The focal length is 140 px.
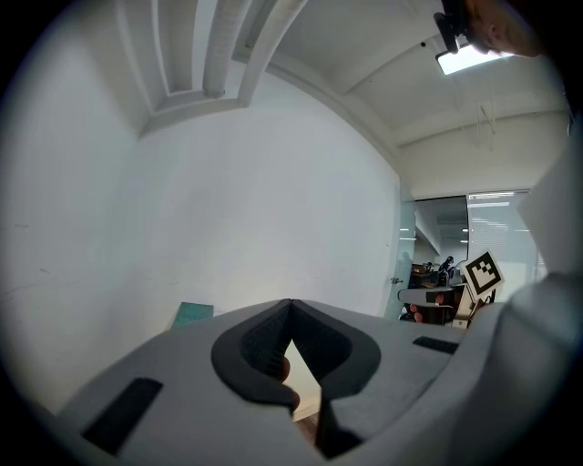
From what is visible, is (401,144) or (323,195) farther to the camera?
(401,144)

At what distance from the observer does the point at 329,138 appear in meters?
1.032

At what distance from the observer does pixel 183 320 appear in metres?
0.426

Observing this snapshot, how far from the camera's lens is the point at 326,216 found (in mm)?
1002

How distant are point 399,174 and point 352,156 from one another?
1.315 m

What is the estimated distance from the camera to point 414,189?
6.231ft

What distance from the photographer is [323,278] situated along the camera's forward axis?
0.992 meters

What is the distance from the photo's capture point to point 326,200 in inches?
39.50

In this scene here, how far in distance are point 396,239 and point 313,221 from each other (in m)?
1.452

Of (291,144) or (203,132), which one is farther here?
(291,144)

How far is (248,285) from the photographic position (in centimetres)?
73.4

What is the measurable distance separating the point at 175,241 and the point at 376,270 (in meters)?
1.767

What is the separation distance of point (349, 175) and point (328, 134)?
410 millimetres

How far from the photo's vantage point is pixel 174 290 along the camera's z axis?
545 mm

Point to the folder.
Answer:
(304, 378)

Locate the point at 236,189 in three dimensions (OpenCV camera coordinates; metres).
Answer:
(-0.302, -0.234, 0.701)

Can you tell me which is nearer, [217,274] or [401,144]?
[217,274]

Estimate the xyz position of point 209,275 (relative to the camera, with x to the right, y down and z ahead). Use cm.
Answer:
(-42.7, 22.4, 63.9)
